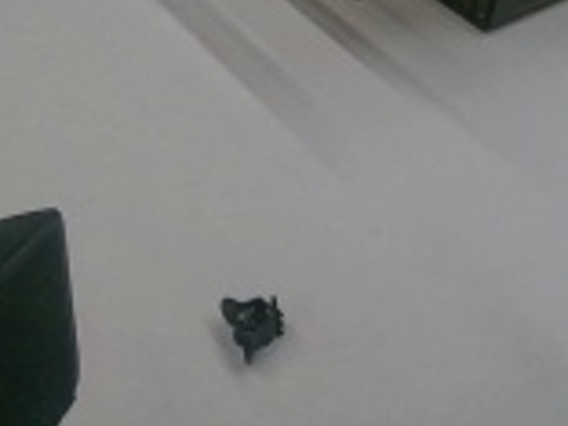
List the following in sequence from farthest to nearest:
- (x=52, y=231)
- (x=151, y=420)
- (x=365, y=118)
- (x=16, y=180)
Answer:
1. (x=365, y=118)
2. (x=16, y=180)
3. (x=151, y=420)
4. (x=52, y=231)

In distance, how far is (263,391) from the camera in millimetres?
189

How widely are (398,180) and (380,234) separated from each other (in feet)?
0.08

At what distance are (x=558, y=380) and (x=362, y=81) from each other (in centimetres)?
12.4

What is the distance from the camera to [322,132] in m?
0.25

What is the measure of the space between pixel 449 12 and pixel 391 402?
0.572 ft

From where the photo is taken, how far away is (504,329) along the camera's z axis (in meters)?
0.20

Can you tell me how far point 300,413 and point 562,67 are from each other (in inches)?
6.84

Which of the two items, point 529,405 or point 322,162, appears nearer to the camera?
point 529,405

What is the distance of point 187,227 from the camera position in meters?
0.22

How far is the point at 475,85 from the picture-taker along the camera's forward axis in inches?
10.81

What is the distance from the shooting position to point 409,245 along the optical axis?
0.727 feet

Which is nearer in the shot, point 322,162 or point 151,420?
point 151,420

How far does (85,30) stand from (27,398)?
221 mm

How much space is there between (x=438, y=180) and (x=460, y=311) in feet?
0.16

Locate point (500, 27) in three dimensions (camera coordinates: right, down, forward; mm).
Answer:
(84, -72, 300)

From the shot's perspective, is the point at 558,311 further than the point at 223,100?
No

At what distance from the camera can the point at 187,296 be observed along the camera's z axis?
0.21m

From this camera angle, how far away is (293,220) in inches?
8.89

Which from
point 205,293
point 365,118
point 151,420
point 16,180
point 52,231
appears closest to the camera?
point 52,231

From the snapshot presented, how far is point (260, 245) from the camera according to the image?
0.718ft

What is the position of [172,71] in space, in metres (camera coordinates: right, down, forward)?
(-0.037, -0.048, 0.269)

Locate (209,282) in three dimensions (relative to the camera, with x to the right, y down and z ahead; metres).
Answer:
(-0.019, 0.018, 0.209)
